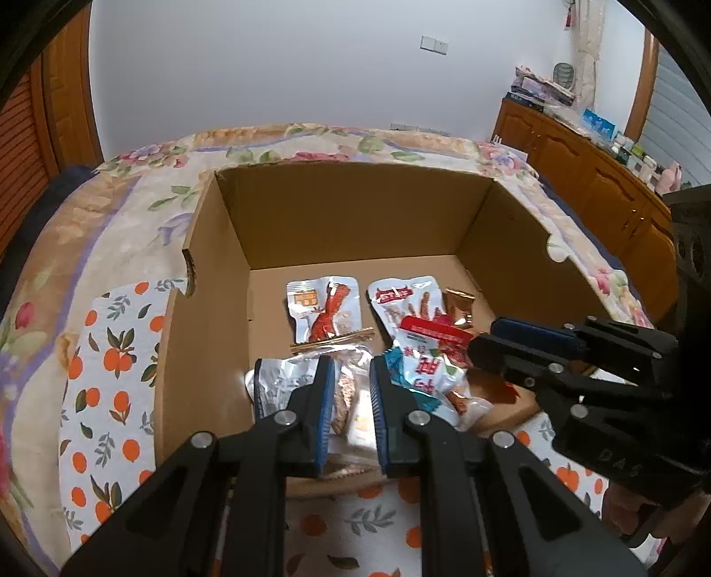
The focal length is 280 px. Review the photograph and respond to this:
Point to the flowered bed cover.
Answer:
[114, 356]

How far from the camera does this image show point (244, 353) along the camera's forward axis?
0.698 feet

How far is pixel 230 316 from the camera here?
19.5 cm

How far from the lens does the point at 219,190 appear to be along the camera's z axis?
21.1 cm

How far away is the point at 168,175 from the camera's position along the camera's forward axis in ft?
1.56

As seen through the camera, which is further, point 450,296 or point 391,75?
point 391,75

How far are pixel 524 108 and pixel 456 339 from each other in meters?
1.83

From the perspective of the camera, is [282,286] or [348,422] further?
[282,286]

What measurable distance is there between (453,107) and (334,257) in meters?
1.70

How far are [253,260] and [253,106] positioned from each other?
1.39 metres

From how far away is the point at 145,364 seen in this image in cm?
20.2

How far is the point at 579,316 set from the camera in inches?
7.41

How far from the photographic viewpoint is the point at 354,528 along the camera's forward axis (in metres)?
0.15

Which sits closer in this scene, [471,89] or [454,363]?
[454,363]

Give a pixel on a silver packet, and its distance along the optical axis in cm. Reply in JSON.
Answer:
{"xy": [280, 382], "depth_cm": 18.2}

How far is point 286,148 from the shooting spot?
60.9 centimetres

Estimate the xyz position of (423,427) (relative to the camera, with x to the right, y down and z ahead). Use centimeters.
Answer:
(2.0, 4.1, 7.3)

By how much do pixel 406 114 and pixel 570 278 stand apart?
1617 millimetres

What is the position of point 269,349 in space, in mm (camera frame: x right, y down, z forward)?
(-79, 55, 239)
